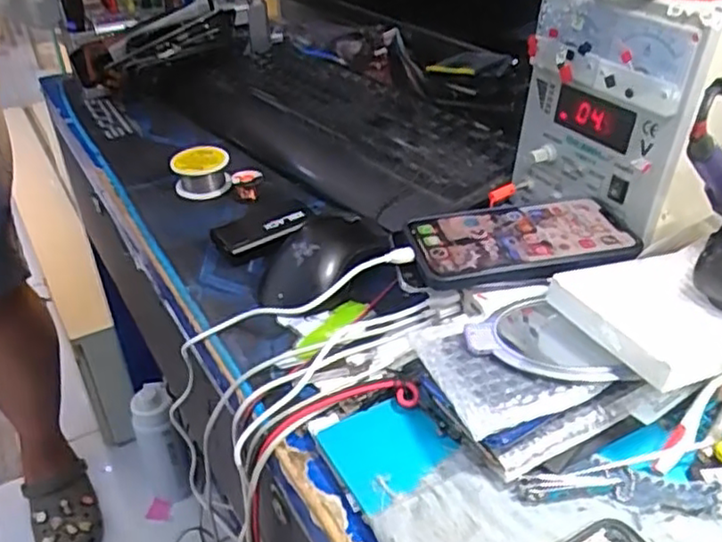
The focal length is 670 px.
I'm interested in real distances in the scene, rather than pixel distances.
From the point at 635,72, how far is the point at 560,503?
0.988 ft

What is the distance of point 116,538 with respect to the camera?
135.2cm

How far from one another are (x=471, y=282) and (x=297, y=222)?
0.606ft

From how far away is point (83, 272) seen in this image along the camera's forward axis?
4.951 feet

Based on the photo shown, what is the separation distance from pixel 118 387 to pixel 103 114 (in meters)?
0.698

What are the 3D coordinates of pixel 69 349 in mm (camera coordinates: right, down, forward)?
(-555, 150, 1266)

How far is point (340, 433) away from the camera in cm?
41.6

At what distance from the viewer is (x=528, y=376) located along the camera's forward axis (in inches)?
15.67

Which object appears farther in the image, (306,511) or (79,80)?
(79,80)

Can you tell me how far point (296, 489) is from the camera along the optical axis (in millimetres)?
397

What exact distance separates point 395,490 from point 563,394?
11.2 centimetres

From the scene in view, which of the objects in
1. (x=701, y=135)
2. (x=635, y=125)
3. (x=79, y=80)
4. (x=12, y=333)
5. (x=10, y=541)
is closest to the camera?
(x=701, y=135)

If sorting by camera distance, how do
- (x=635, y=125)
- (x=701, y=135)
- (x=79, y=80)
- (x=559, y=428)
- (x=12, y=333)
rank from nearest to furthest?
(x=701, y=135) → (x=559, y=428) → (x=635, y=125) → (x=79, y=80) → (x=12, y=333)

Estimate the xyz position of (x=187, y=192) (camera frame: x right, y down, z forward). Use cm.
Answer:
(-17.2, -7.8, 66.2)

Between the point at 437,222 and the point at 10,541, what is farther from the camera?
the point at 10,541

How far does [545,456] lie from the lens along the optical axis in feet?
1.255

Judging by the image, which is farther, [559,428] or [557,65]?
[557,65]

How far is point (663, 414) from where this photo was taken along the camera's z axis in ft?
1.353

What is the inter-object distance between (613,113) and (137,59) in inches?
22.57

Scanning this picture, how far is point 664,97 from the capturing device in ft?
1.494

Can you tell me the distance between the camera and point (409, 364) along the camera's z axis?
466 millimetres

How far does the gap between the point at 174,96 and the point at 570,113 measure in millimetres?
524

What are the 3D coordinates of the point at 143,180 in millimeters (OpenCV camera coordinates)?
(-227, -95, 697)
